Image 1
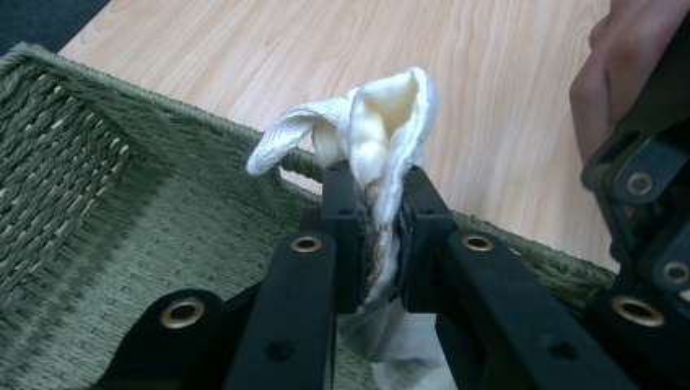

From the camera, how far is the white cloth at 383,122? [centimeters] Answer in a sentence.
The range from the camera to the white cloth at 383,122 is 11.0 cm.
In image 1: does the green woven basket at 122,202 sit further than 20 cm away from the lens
Yep.
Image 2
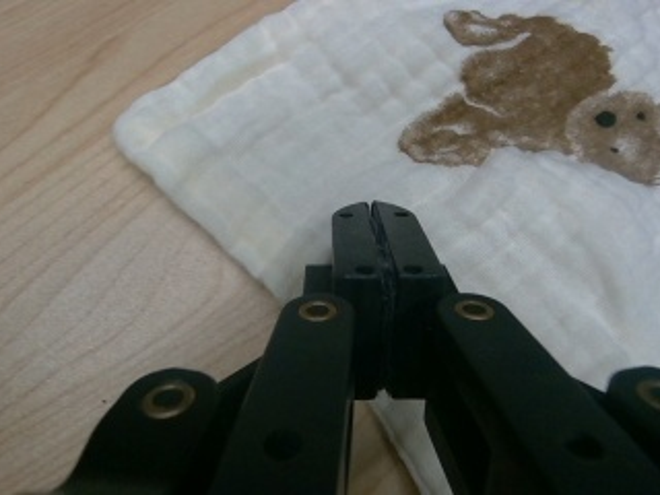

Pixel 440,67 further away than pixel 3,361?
Yep.
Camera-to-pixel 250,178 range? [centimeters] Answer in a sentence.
In this image, the depth of pixel 250,178 is roughly 12.0 cm.
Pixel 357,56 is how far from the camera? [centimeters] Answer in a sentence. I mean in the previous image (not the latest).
Pixel 357,56 sits 34.8 cm from the camera.
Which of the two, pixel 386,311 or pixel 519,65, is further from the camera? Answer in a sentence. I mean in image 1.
Of pixel 386,311 and pixel 519,65, the more remote from the camera is pixel 519,65.
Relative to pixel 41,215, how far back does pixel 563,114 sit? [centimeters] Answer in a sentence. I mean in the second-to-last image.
Behind pixel 41,215, at a greater camera distance, sits pixel 563,114, by 8.5 cm.
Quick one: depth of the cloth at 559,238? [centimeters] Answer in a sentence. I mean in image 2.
The image puts the cloth at 559,238 at a depth of 11.7 cm.
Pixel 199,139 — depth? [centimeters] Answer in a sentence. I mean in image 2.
From the lens, pixel 199,139 is about 12.3 cm away.
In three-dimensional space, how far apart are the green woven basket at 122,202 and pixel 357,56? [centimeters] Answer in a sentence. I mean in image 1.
The distance of the green woven basket at 122,202 from pixel 357,56 is about 24.6 cm.
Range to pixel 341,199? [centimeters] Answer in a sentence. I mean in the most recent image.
Pixel 341,199 sits 11.8 cm from the camera.
